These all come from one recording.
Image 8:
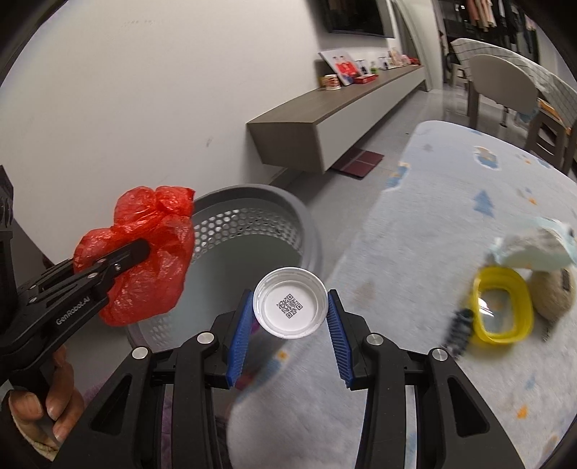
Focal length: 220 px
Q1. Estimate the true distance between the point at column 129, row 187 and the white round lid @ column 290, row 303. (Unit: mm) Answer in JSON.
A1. {"result_mm": 689}

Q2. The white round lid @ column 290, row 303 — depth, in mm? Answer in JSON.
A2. {"result_mm": 118}

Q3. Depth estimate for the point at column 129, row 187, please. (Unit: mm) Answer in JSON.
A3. {"result_mm": 540}

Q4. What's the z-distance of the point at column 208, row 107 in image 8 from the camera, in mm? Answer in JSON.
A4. {"result_mm": 633}

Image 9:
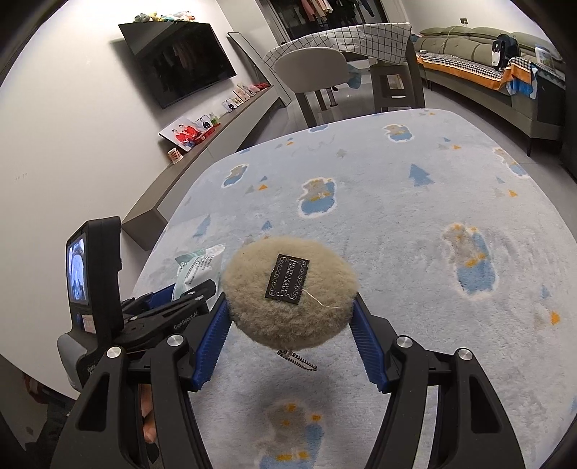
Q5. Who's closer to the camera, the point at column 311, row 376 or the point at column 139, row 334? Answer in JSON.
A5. {"result": "point at column 139, row 334"}

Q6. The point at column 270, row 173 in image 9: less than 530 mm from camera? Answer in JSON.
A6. {"result": true}

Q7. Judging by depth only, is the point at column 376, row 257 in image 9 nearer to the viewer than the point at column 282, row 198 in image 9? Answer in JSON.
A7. {"result": true}

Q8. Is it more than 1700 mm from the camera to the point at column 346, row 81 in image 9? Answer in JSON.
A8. {"result": false}

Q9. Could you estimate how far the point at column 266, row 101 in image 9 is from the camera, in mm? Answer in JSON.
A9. {"result_mm": 2098}

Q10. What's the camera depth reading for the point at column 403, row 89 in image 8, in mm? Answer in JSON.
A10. {"result_mm": 1210}

